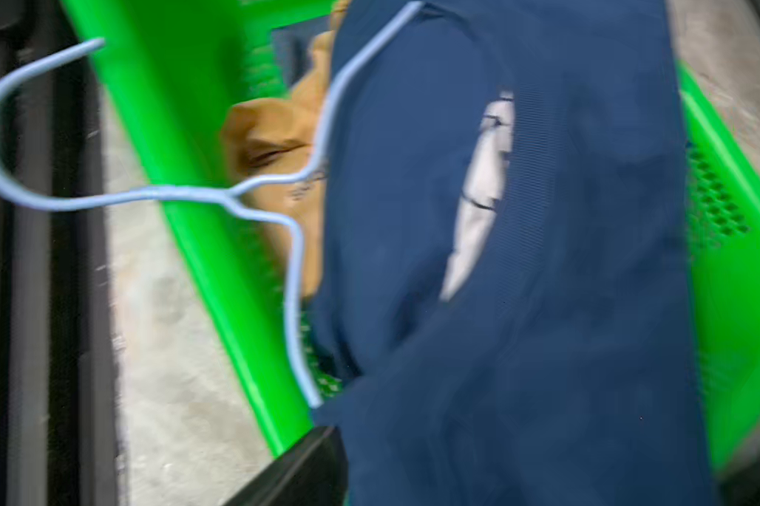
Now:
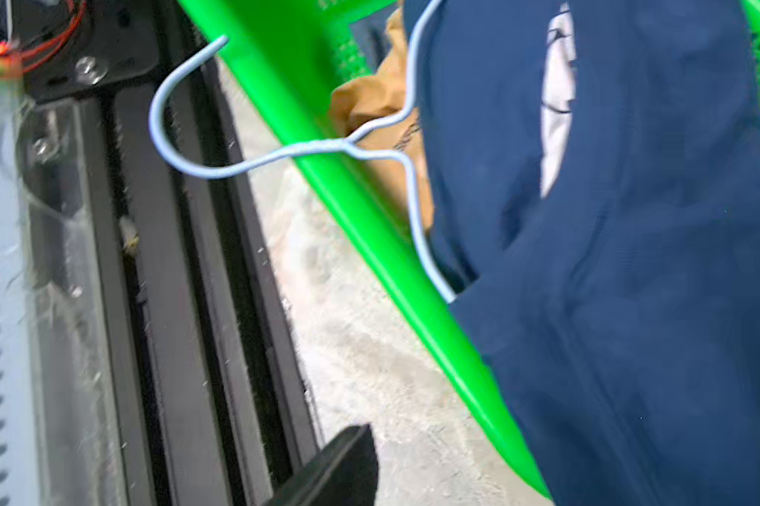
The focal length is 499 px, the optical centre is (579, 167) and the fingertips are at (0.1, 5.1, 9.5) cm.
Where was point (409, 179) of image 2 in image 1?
[294, 246]
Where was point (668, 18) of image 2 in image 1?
[610, 124]
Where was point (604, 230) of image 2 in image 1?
[504, 349]
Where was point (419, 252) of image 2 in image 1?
[287, 330]
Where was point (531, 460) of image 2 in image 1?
out of view
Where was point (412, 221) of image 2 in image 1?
[288, 292]
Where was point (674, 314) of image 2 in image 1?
[560, 453]
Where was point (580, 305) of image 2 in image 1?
[462, 432]
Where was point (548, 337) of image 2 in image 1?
[420, 464]
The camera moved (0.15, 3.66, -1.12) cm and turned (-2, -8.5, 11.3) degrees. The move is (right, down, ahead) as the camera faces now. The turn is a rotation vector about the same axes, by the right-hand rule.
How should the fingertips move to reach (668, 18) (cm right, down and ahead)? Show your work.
In image 1: (610, 124)
Lens distortion: small, but non-square pixels can throw off triangulation
Depth by eye ≈ 25.6 cm
Right of the camera ≈ 4.5 cm
Down from the camera ≈ -7.1 cm
From the fingertips = (right, down, depth) - fingertips = (4.5, -7.1, 25.6) - (0.1, 5.1, 9.5) = (4.4, -12.2, 16.1) cm
Would the fingertips close on that exact spot? no
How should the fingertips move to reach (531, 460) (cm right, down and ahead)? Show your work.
In image 1: out of view, so can't triangulate
Depth by eye ≈ 20.4 cm
Right of the camera ≈ -2.0 cm
Down from the camera ≈ 11.2 cm
From the fingertips = (right, down, depth) - fingertips = (-2.0, 11.2, 20.4) - (0.1, 5.1, 9.5) = (-2.1, 6.1, 10.9) cm
Would the fingertips close on that exact spot? no
